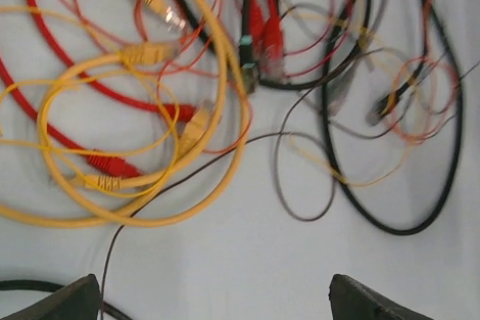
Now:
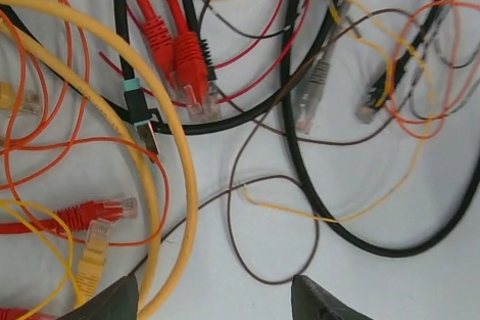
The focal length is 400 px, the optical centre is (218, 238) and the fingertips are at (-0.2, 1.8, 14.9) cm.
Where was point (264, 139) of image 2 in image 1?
[304, 110]
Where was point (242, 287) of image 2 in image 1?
[275, 213]
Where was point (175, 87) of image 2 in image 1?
[259, 52]
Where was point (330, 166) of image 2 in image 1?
[346, 147]
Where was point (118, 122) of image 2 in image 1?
[230, 59]
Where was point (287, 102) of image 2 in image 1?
[325, 88]
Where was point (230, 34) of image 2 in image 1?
[301, 33]
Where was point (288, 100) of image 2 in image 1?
[326, 87]
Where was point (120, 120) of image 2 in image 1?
[233, 58]
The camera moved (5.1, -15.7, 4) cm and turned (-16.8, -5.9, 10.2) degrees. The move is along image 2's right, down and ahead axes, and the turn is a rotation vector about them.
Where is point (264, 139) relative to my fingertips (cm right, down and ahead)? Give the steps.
Same point in image 1: (304, 110)
Lens distortion: small
With the camera's turn undone = (304, 110) rotated by (16.8, 5.9, -10.2) degrees = (326, -64)
Shift in y = -64 - 139 = -203 px
Pixels from centre = -64 - 238 = -302 px
Depth = (focal length * move down - pixels from centre * move ahead) / shift = (400 * (-15.7) - (-302) * 4) / (-203) = (-6280 - (-1208)) / (-203) = -5072 / (-203) = 25.0 cm
Right of the camera = (x - centre x) * depth / focal length = (264 - 218) * 25.0 / 400 = 2.9 cm
Down from the camera = (y - centre y) * depth / focal length = (139 - 238) * 25.0 / 400 = -6.2 cm
From the fingertips = (right, down, depth) - fingertips = (2.9, -6.2, 25.0) - (-0.2, 1.8, 14.9) = (3.1, -8.0, 10.1) cm
Between the fingers? no
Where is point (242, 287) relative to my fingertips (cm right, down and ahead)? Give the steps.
Same point in image 1: (275, 213)
Lens distortion: small
With the camera's turn undone = (275, 213) rotated by (16.8, 5.9, -10.2) degrees = (306, 73)
Shift in y = 73 - 287 = -214 px
Pixels from centre = 73 - 238 = -165 px
Depth = (focal length * move down - pixels from centre * move ahead) / shift = (400 * (-15.7) - (-165) * 4) / (-214) = (-6280 - (-660)) / (-214) = -5620 / (-214) = 26.3 cm
Right of the camera = (x - centre x) * depth / focal length = (242 - 218) * 26.3 / 400 = 1.6 cm
Down from the camera = (y - centre y) * depth / focal length = (287 - 238) * 26.3 / 400 = 3.2 cm
From the fingertips = (right, down, depth) - fingertips = (1.6, 3.2, 26.3) - (-0.2, 1.8, 14.9) = (1.8, 1.4, 11.4) cm
Between the fingers? no
